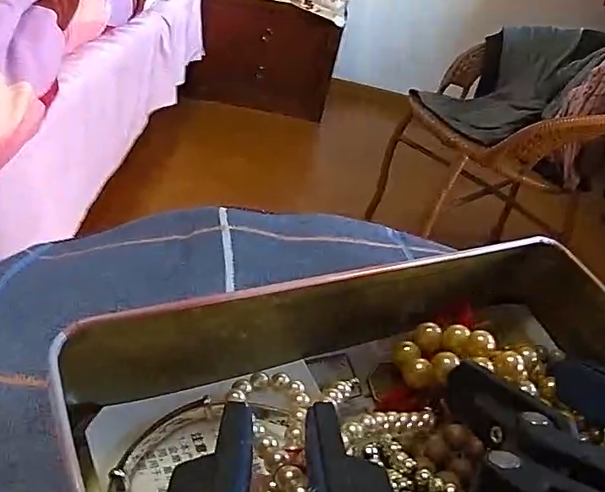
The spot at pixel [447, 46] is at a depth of 2.206m.
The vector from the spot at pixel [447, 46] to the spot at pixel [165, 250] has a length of 2.306m.
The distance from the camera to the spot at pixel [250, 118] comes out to 1.943m.
